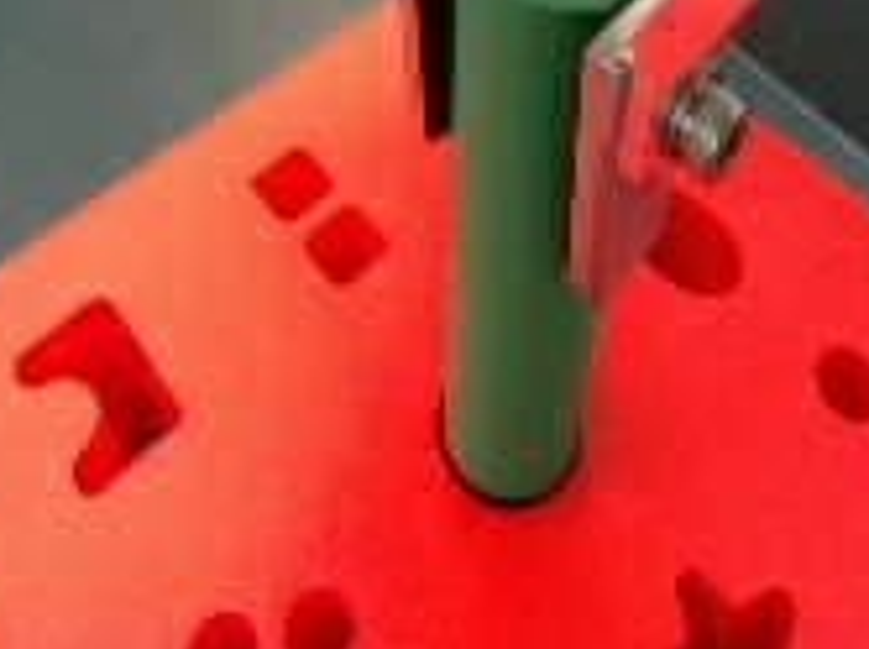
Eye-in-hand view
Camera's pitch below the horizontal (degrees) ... 51
